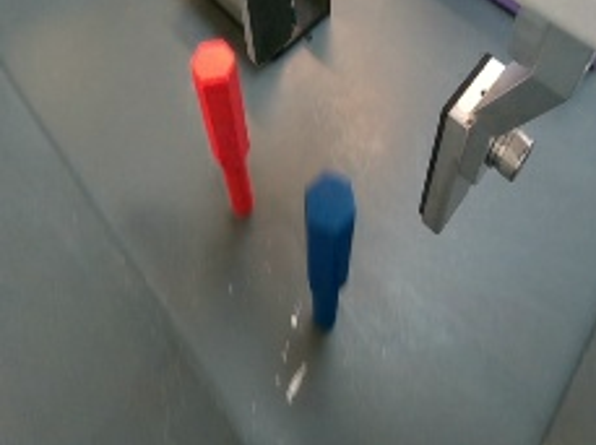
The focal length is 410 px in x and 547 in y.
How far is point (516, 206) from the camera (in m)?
0.290
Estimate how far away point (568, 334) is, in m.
0.252
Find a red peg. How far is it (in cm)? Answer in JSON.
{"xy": [214, 63], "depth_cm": 20.2}
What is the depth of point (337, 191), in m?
0.171
